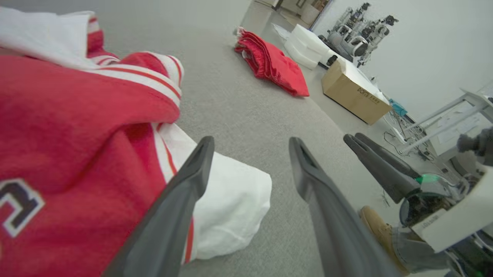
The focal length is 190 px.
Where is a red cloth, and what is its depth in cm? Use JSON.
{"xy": [274, 67], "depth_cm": 35.8}
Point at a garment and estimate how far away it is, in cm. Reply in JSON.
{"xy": [96, 148], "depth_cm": 9.1}
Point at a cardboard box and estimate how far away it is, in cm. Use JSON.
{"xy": [346, 85], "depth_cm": 159.1}
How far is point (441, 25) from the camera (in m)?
2.400
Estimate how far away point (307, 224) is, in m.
0.218
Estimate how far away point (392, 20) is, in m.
2.194
